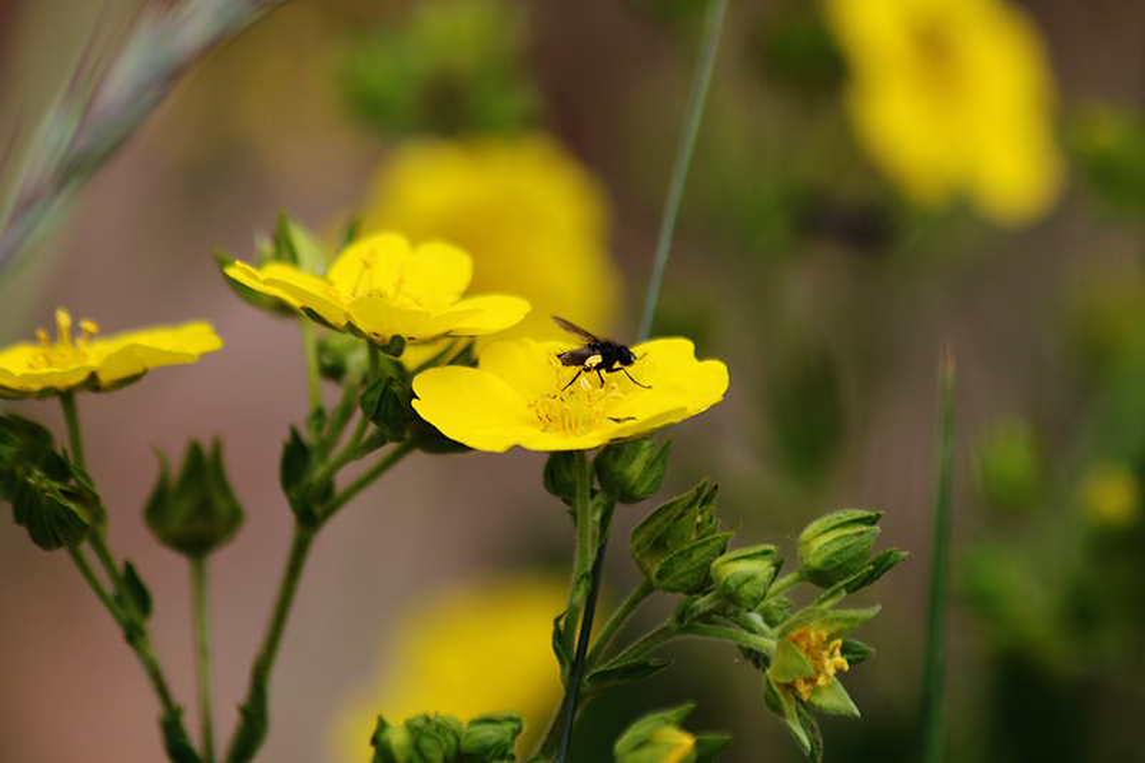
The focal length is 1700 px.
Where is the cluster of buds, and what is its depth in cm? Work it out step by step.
Position in the image: (766, 603)
Edge pixels: (640, 523), (863, 660)
Size in pixels = sqrt((863 - 640)**2 + (660 - 523)**2) = 262 px
Physical size ~ 1.6 cm
Depth = focal length * physical size / size in pixels = 1700 * 1.6 / 262 = 10.4 cm
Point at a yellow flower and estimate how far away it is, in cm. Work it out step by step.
Position in the image: (566, 407)
Edge pixels: (414, 407), (726, 384)
Size in pixels = sqrt((726 - 414)**2 + (407 - 384)**2) = 313 px
Physical size ~ 2.1 cm
Depth = focal length * physical size / size in pixels = 1700 * 2.1 / 313 = 11.4 cm
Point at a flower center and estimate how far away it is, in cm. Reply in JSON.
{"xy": [576, 405], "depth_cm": 11.8}
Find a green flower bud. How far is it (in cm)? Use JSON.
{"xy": [193, 504], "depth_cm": 12.0}
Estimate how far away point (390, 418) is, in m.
0.109
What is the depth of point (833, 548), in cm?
11.1
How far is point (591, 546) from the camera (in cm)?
10.8
